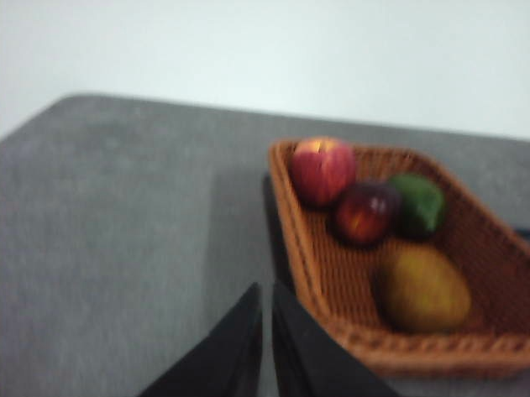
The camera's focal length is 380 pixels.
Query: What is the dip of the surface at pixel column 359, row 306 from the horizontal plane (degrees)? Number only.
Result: 0
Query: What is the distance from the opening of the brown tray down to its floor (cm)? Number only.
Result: 5
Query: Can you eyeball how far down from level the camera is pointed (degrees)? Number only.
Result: 30
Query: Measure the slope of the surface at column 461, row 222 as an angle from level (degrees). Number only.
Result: 66
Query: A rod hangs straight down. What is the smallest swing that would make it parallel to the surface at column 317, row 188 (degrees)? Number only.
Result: 5
